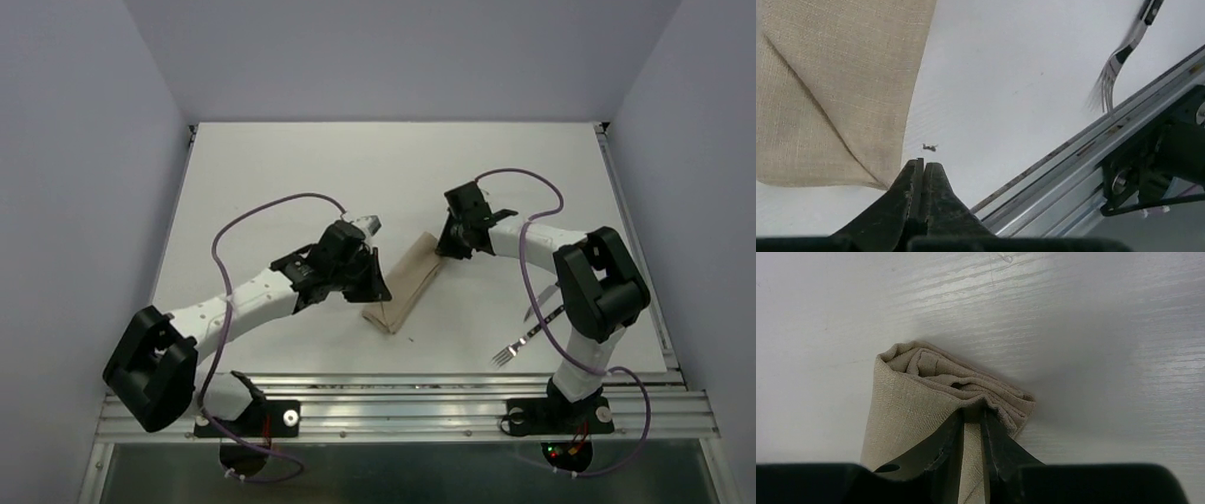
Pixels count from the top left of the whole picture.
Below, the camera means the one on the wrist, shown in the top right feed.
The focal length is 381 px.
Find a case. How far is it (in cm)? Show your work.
Position in the image: (848, 34)
Opposite edges: (756, 13), (924, 49)
Span in pixels = sqrt((924 - 756)**2 + (49 - 13)**2) = 172 px
True span ~ 9.2 cm
Distance from the camera = focal length * true span / span in pixels = 381 * 9.2 / 172 = 20.4 cm
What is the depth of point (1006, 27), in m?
0.273
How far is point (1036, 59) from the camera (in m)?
0.299
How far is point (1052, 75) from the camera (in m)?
0.315
